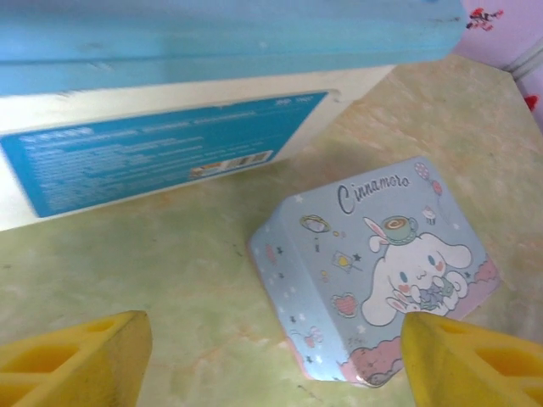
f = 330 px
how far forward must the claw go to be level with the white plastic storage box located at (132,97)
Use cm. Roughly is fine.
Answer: 7
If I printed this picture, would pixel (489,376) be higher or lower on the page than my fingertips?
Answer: lower
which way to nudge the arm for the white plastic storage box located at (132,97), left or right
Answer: left
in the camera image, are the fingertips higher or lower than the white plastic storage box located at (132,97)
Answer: lower
